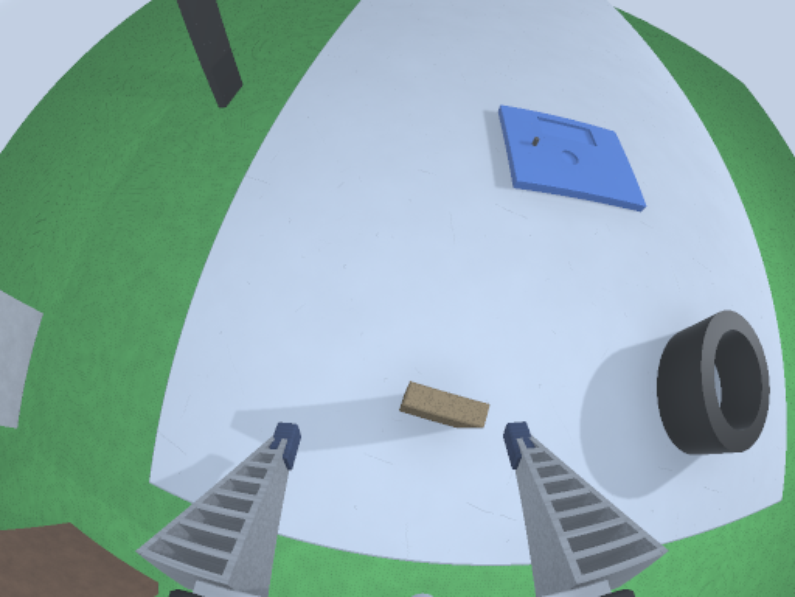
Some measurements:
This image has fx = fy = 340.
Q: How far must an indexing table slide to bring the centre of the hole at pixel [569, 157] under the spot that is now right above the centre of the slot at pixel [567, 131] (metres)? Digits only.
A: 0.041
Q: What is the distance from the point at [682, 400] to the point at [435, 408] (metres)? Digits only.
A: 0.183
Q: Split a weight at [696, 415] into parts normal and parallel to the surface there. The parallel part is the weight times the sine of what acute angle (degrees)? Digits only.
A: 90
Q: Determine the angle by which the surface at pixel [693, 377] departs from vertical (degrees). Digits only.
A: 1
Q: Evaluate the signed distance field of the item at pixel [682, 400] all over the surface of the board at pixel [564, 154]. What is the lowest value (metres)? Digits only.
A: 0.117
